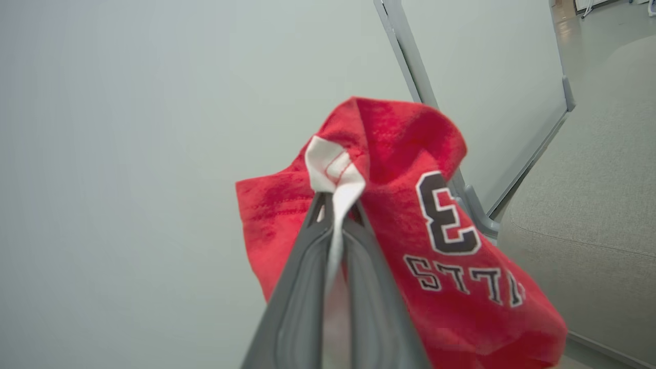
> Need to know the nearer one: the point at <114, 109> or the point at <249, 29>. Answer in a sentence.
The point at <114, 109> is closer.
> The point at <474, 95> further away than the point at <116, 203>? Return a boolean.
true
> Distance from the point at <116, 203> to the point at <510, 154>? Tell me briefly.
Around 46.6 inches, point to point.
